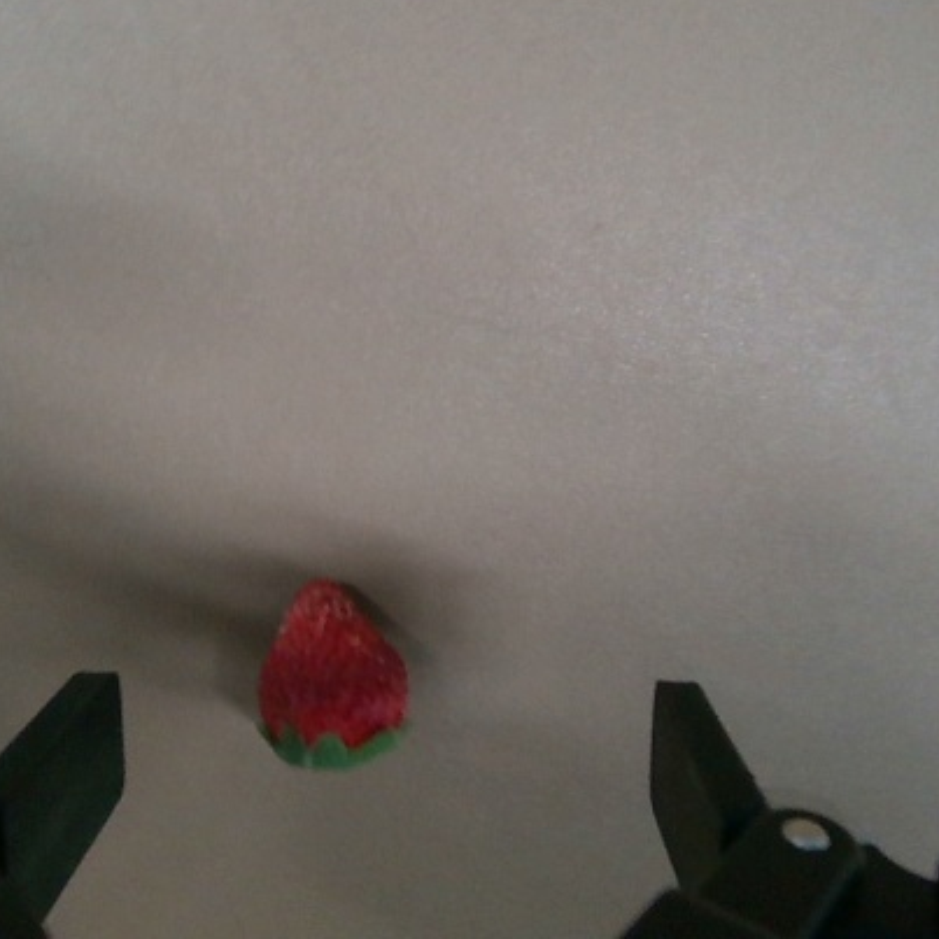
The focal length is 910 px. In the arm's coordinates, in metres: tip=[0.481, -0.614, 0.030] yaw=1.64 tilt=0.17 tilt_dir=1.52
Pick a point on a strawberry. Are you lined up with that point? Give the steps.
Strawberry: at (332, 693)
Where the gripper would land: (379, 689)
Error right in the picture ~ -0.010 m
Error up in the picture ~ 0.001 m
Picture right, in the arm's axes = (cos(yaw), sin(yaw)) = (cos(1.64), sin(1.64)) = (-0.069, 0.998)
Picture up, in the arm's axes = (-sin(yaw), cos(yaw)) = (-0.998, -0.069)
Move = error right * picture right + error up * picture up = -0.010 * (-0.069, 0.998) + 0.001 * (-0.998, -0.069) = (0.000, -0.010) m
Target = tip + move = (0.481, -0.614) + (0.000, -0.010) = (0.481, -0.624) m
Length of the move = sqrt(0.000**2 + (-0.010)**2) = 0.010 m
Lined up (within 0.02 m)? 0.010 < 0.02, so yes
